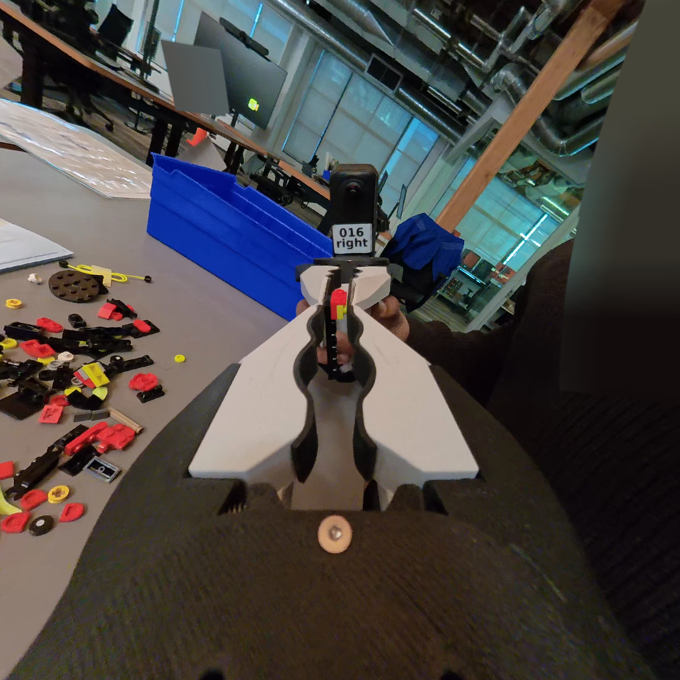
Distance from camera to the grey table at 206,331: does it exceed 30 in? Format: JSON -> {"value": false}
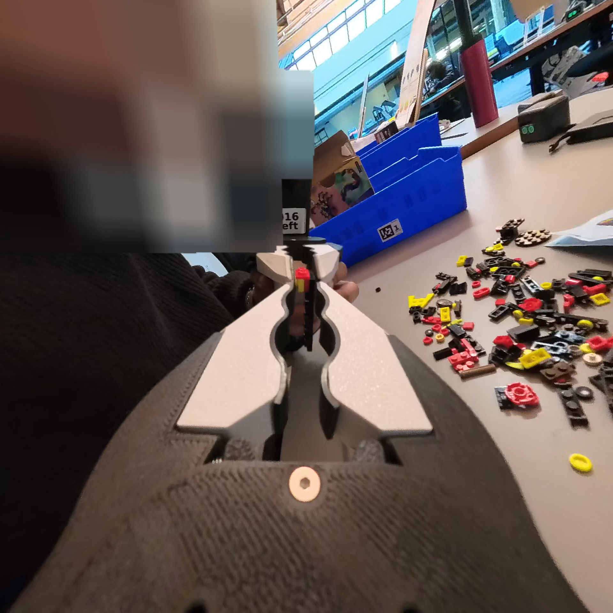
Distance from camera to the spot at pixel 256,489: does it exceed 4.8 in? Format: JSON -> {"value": false}
